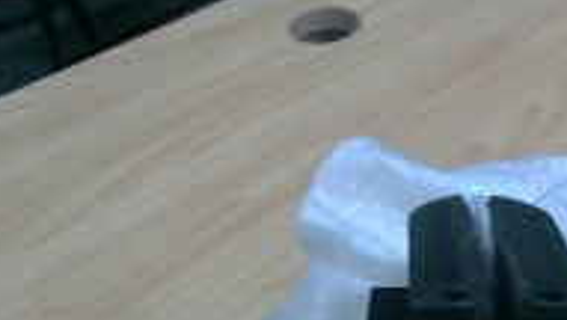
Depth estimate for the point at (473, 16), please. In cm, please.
It's roughly 44.1 cm from the lens.
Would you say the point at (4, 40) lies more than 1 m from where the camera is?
Yes.
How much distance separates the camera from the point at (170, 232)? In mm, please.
Depth: 333 mm.
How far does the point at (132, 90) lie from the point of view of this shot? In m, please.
The point at (132, 90) sits about 0.439 m away.
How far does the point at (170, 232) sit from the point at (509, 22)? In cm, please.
Just about 26.4 cm.
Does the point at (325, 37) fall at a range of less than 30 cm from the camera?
No.
